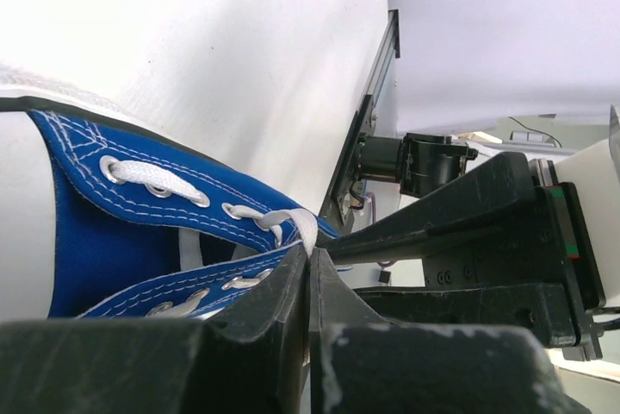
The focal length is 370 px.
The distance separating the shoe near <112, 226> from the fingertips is 7.2cm.
